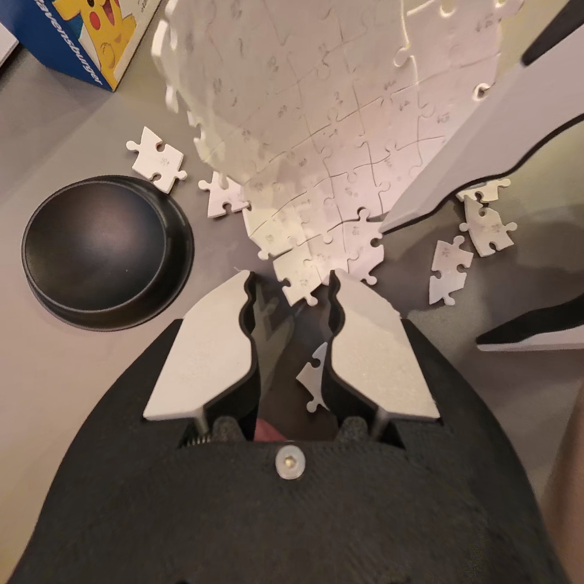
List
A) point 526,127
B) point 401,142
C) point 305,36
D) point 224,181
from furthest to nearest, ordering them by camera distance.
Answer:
point 224,181 > point 401,142 > point 305,36 > point 526,127

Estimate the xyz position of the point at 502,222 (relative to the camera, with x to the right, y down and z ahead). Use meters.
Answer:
(0.135, -0.044, 0.157)

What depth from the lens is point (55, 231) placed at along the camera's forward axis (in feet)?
0.414

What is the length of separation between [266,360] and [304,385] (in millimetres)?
25

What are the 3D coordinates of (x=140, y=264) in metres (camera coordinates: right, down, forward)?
(-0.079, -0.014, 0.128)

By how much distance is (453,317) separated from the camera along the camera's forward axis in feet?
0.485

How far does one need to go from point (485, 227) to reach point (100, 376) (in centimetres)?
24.1

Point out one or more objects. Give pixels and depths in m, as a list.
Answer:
- partly built puzzle ball [316, 110]: 0.113 m
- black round stand [104, 252]: 0.127 m

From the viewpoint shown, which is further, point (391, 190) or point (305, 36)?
point (391, 190)

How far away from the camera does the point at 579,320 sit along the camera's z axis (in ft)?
0.268

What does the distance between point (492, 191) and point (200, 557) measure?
21.2cm

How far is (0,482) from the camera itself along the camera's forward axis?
0.123 metres

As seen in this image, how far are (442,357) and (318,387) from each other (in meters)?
0.077

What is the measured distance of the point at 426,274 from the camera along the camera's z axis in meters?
0.150

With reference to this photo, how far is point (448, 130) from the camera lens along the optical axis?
0.113 m

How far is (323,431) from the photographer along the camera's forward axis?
13.6 cm

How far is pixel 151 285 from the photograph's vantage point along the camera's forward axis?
127 mm
